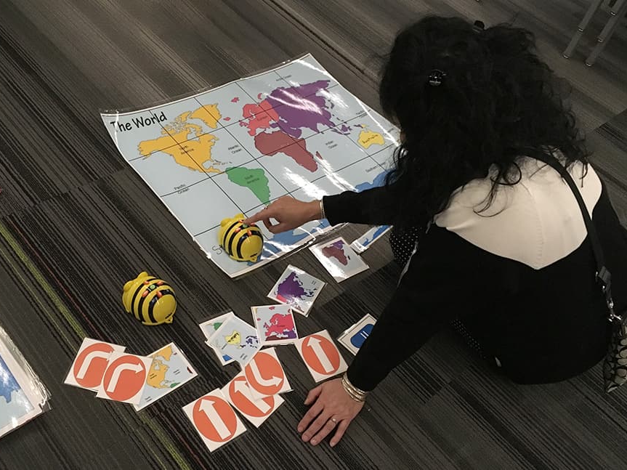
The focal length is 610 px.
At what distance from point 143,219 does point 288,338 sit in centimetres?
48

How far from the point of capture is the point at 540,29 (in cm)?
244

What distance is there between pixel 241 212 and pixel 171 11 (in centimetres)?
96

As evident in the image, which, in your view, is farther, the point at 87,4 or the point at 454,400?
the point at 87,4

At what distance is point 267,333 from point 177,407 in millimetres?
251

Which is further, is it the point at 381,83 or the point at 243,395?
the point at 243,395

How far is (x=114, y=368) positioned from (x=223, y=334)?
235mm

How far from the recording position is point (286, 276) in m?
1.47

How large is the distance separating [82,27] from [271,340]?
1.29 metres

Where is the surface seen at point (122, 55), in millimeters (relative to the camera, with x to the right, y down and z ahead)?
(-597, -561, 1926)

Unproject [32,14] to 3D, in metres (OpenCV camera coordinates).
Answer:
(-0.92, -0.72, 2.01)

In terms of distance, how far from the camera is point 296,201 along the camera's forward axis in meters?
1.36

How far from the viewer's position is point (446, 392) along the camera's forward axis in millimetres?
1353

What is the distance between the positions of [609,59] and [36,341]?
2.20m

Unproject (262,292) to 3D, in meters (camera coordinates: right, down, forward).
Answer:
(-0.12, 0.13, 1.44)

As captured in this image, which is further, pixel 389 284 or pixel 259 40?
pixel 259 40

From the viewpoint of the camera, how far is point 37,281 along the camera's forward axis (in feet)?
4.53

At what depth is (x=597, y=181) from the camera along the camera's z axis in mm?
1018

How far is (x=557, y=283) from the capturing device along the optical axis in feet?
3.28

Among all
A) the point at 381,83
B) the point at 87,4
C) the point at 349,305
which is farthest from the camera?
the point at 87,4

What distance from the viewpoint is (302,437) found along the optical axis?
4.03 feet

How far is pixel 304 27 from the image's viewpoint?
217cm

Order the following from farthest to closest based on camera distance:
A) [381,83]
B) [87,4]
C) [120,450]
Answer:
[87,4] → [120,450] → [381,83]
